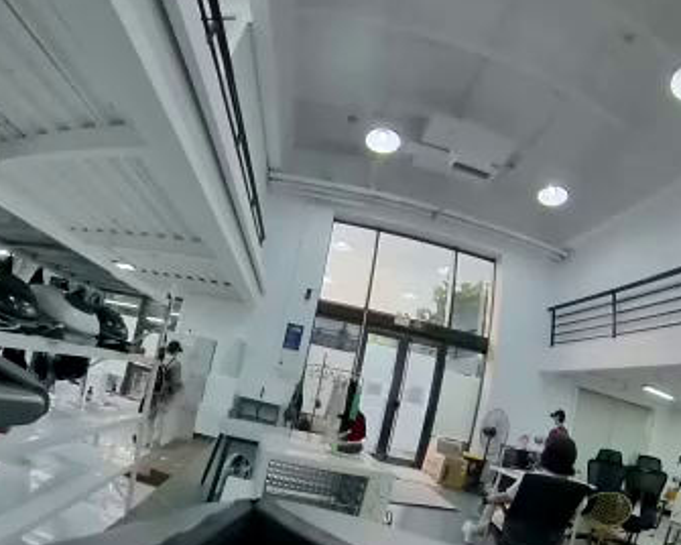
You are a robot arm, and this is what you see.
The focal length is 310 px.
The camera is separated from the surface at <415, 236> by 6.29 m.
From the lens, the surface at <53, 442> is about 0.75 m away.
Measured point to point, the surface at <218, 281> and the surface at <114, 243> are 1.85 m apart.
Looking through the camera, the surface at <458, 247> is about 6.40 m away.
